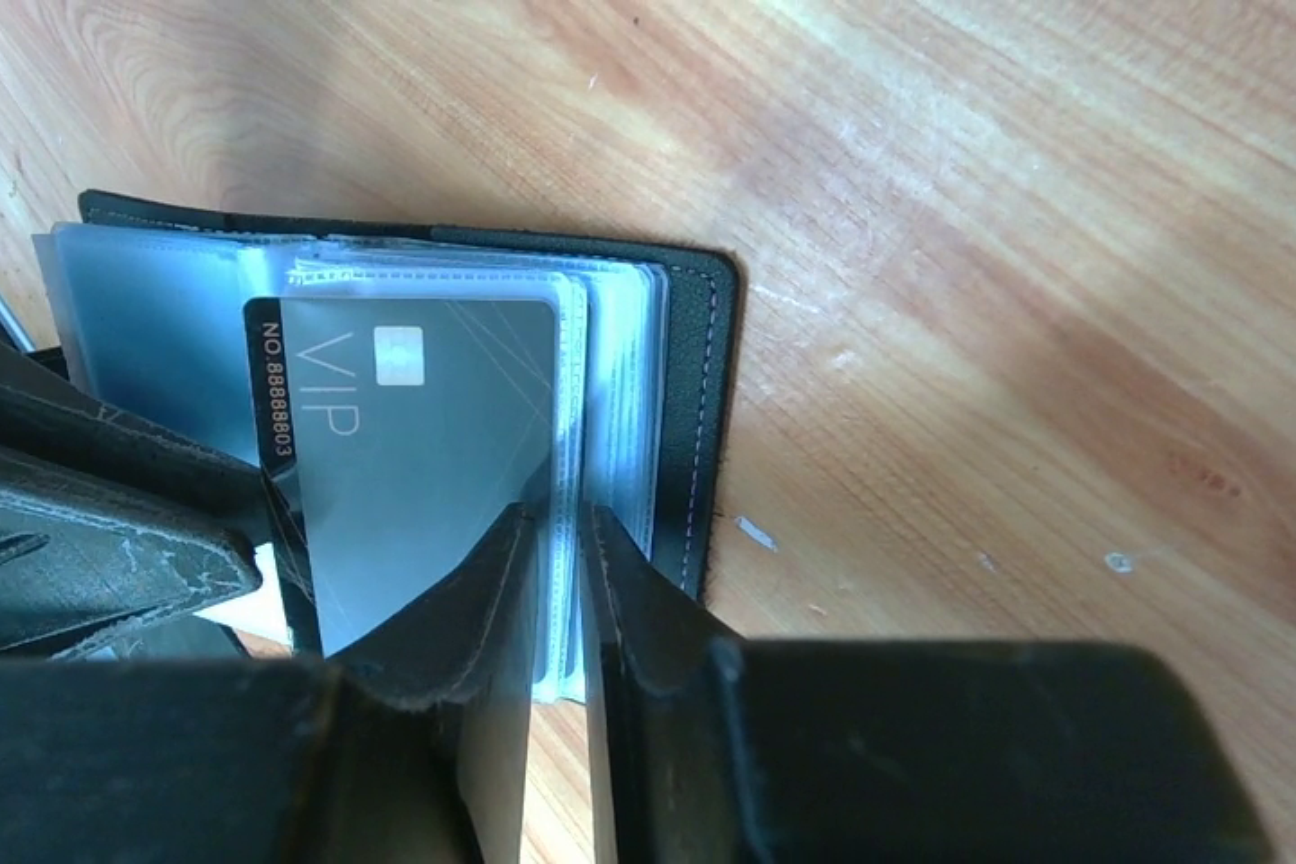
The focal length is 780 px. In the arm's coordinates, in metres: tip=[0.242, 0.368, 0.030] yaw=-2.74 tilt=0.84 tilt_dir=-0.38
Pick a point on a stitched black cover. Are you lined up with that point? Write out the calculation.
Stitched black cover: at (704, 270)
Going straight down, the gripper lands at: (584, 492)
Offset right in the image ≈ 0.029 m
Offset up in the image ≈ 0.047 m
Image right, in the arm's axes = (cos(yaw), sin(yaw)) = (cos(-2.74), sin(-2.74)) = (-0.920, -0.391)
Image up, in the arm's axes = (-sin(yaw), cos(yaw)) = (0.391, -0.920)
Move = offset right · image right + offset up · image up = 0.029 · (-0.920, -0.391) + 0.047 · (0.391, -0.920) = (-0.008, -0.055) m
New position = tip + move = (0.242, 0.368) + (-0.008, -0.055) = (0.234, 0.313) m
Length of the move = √((-0.008)² + (-0.055)²) = 0.056 m
Lined up (within 0.02 m)? 0.056 ≥ 0.02, so no
